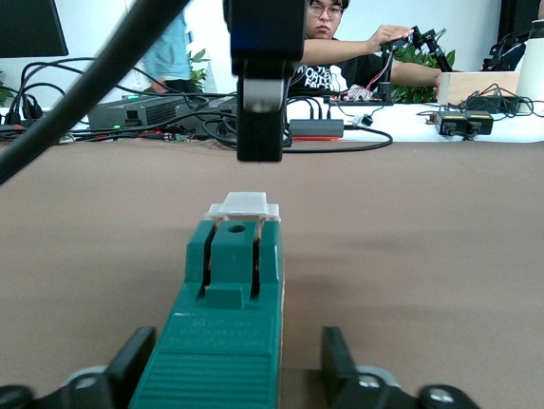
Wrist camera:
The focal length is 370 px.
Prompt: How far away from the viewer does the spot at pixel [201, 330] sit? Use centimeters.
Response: 13.4 centimeters

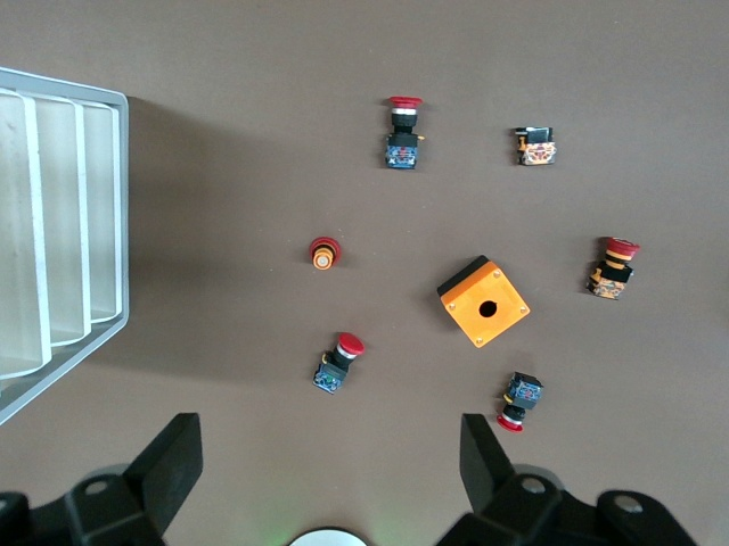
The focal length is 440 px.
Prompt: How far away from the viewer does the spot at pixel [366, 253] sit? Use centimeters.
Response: 56.7 centimeters

